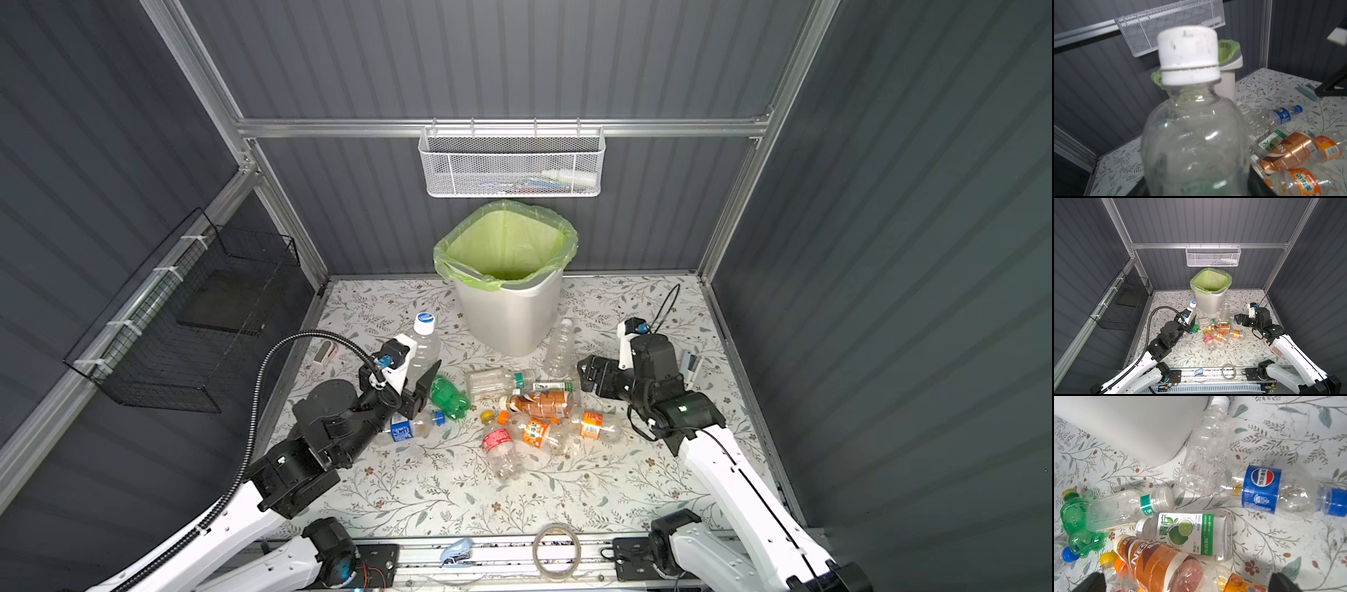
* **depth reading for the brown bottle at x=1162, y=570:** 19.1 cm.
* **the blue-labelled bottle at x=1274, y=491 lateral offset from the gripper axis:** Right: 10.7 cm.
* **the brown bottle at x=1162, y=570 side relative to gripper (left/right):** Left.
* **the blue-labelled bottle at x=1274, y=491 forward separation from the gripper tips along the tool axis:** 12.6 cm.
